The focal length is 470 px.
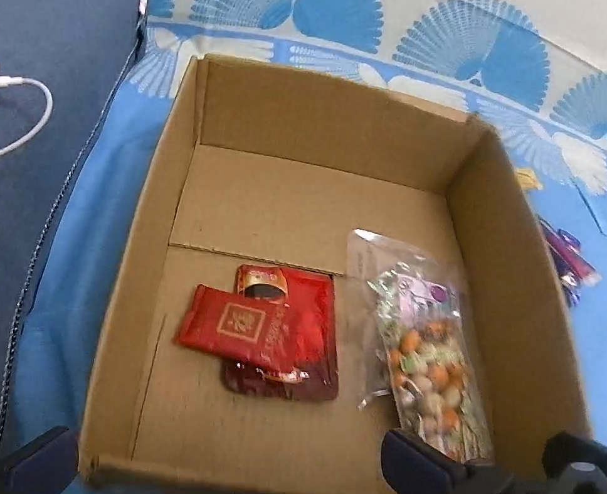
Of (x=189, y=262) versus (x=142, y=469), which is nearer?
(x=142, y=469)

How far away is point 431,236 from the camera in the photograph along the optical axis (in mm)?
437

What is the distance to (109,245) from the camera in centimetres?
37.6

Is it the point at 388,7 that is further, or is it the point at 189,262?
the point at 388,7

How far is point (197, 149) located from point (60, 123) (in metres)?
0.136

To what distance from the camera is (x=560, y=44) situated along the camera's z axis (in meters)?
0.624

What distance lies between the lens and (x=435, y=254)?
422mm

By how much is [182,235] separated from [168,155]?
79 mm

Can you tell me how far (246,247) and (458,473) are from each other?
0.298 m

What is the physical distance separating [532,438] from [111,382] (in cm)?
27.0

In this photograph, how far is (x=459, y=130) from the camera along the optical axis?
1.370ft

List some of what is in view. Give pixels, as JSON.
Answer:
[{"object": "open cardboard box", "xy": [145, 250]}, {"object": "white cable", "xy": [47, 109]}]

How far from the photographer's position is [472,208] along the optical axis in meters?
0.427

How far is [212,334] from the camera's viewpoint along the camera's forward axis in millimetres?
302

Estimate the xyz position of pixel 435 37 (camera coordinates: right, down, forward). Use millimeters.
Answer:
(204, -316, 632)

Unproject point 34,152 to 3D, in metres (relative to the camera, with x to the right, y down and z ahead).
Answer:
(-0.190, -0.075, 0.293)

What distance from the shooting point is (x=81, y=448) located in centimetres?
15.7

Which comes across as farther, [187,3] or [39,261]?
[187,3]
